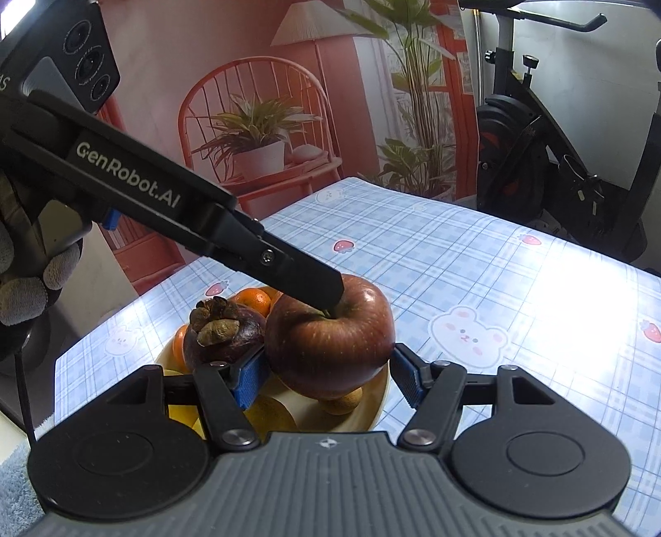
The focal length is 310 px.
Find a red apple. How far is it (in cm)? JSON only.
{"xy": [322, 357], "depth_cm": 11.7}
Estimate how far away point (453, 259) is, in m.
0.295
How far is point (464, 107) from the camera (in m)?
0.800
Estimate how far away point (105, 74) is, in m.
0.108
